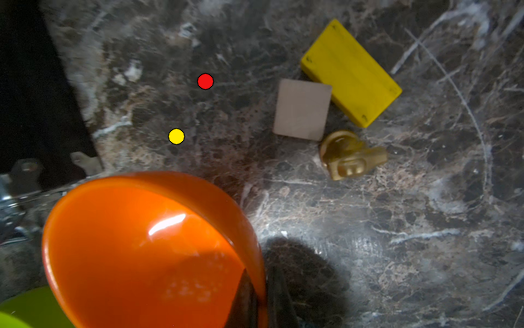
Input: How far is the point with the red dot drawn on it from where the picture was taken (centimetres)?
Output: The camera is 14.3 cm from the point with the red dot drawn on it.
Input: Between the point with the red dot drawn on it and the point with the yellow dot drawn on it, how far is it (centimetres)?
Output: ~4.9 cm
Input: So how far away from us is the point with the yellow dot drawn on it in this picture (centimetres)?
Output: Maybe 15.6 cm.
